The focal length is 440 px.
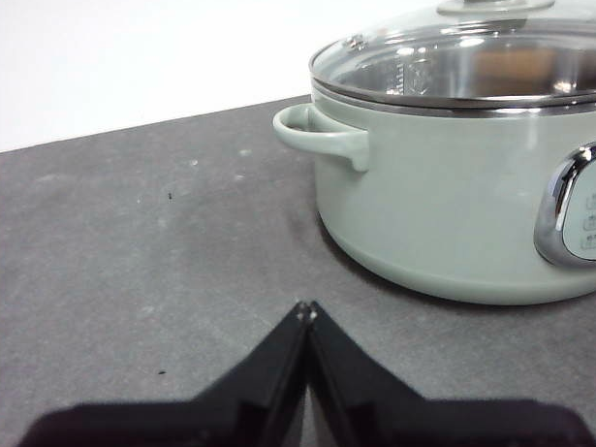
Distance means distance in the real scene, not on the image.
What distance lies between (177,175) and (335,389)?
474 millimetres

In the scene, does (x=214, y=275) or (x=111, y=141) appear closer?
(x=214, y=275)

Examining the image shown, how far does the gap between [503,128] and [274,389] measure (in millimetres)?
177

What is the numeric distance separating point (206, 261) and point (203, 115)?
40.3 centimetres

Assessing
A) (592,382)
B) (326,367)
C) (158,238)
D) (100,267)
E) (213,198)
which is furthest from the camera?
(213,198)

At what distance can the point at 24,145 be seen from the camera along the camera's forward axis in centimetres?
68.1

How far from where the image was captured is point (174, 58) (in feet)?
2.234

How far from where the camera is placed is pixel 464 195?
228 millimetres

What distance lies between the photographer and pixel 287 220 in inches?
16.07

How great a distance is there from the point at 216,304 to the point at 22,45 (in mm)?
532

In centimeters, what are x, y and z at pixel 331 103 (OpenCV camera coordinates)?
(2.0, -7.2, 26.4)

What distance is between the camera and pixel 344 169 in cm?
27.1

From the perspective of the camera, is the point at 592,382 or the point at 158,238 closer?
the point at 592,382

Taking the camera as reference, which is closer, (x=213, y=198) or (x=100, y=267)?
(x=100, y=267)

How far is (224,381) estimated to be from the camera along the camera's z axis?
87 mm

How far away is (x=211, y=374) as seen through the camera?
267mm

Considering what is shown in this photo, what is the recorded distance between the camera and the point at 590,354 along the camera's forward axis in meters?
0.245

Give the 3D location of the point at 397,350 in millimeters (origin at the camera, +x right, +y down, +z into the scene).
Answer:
(61, 77, 265)

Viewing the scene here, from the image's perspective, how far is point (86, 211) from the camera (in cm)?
47.1

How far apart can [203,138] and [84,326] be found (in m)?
0.364

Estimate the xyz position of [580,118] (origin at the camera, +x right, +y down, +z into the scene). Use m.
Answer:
(0.129, -0.048, 0.200)

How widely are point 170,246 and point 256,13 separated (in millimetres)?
448

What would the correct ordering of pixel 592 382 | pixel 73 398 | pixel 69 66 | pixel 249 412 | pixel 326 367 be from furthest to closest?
pixel 69 66 → pixel 73 398 → pixel 592 382 → pixel 326 367 → pixel 249 412
